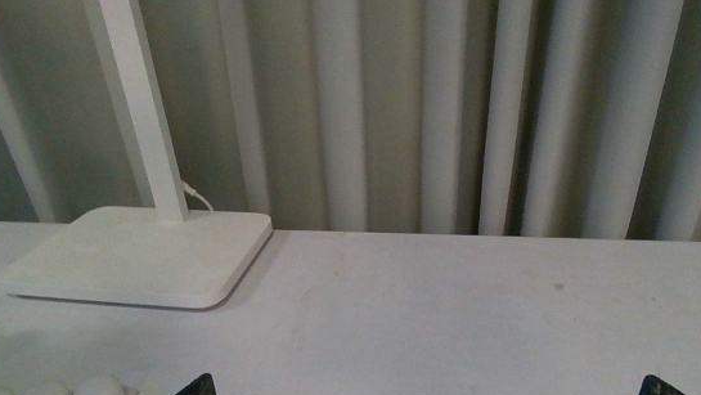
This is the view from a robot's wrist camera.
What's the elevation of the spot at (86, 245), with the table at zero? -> 2.0 cm.
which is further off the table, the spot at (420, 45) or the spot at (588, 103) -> The spot at (420, 45).
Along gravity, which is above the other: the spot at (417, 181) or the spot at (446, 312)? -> The spot at (417, 181).
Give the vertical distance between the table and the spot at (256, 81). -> 14.5 cm.
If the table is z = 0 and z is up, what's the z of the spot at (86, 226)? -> 2.0 cm.
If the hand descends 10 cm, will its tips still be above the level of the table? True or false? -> True.
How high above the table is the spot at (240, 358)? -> 0.0 cm.
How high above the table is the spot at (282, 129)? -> 9.3 cm.
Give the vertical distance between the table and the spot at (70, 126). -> 9.5 cm.
